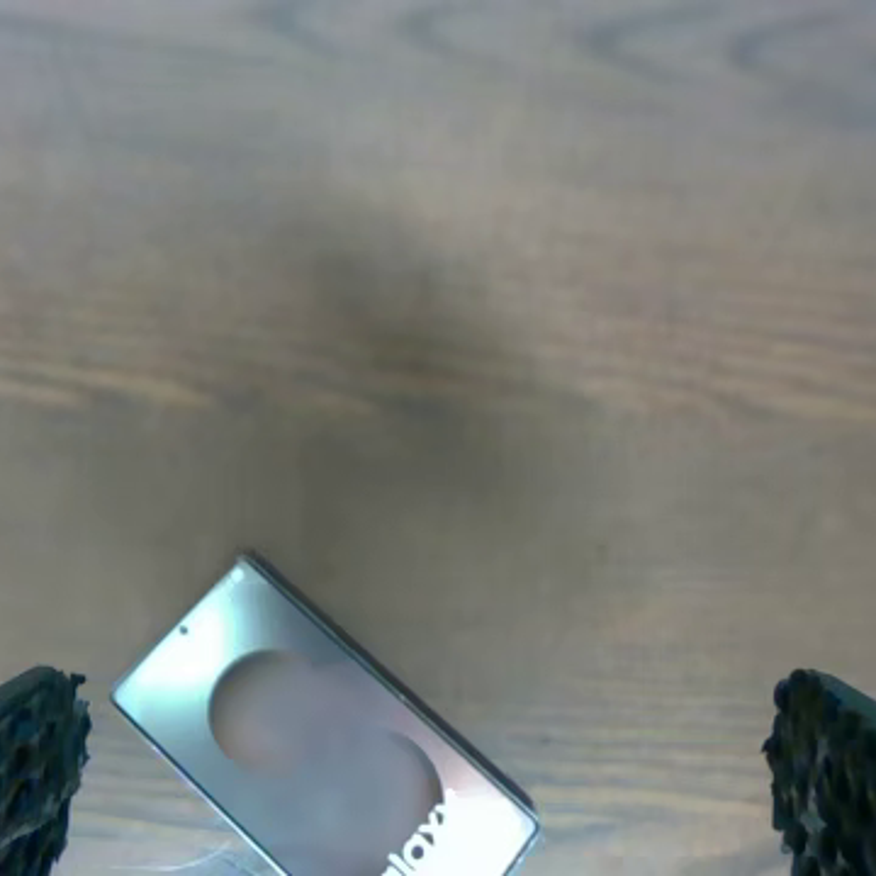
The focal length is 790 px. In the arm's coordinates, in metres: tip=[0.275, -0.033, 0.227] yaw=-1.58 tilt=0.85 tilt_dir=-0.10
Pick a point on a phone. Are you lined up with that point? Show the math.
Phone: at (344, 779)
Spot straight below the gripper: (364, 744)
Gap right in the picture ≈ -0.007 m
Gap up in the picture ≈ -0.012 m
Picture right, in the arm's axes = (cos(yaw), sin(yaw)) = (cos(-1.58), sin(-1.58)) = (-0.009, -1.000)
Picture up, in the arm's axes = (-sin(yaw), cos(yaw)) = (1.000, -0.009)
Move = gap right × picture right + gap up × picture up = -0.007 × (-0.009, -1.000) + (-0.012) × (1.000, -0.009) = (-0.012, 0.007) m
Goal = tip + move = (0.275, -0.033) + (-0.012, 0.007) = (0.263, -0.026) m
Length of the move = √((-0.012)² + 0.007²) = 0.014 m
Lined up (within 0.02 m)? 0.014 < 0.02, so yes
